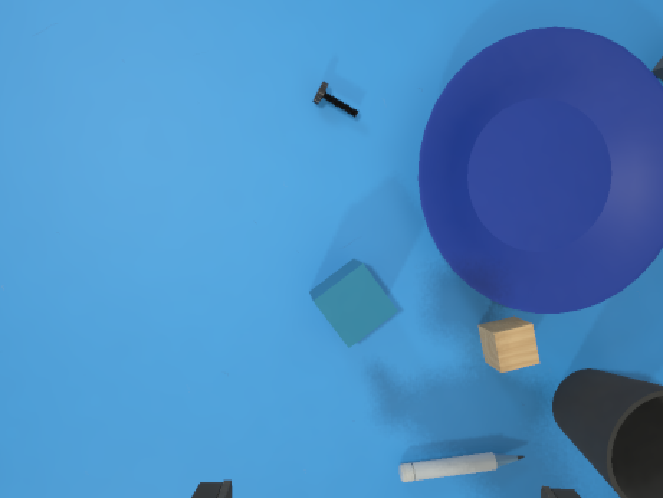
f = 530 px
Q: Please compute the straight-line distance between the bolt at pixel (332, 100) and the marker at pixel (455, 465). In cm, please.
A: roughly 25.6 centimetres
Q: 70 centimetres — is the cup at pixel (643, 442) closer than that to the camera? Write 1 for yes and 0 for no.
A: 1
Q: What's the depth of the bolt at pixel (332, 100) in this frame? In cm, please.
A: The depth is 33.7 centimetres.
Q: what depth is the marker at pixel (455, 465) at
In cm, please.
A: Looks like 36.1 centimetres.
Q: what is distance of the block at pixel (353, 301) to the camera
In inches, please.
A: Somewhere near 12.5 inches.
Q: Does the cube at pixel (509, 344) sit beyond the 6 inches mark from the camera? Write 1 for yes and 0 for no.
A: 1
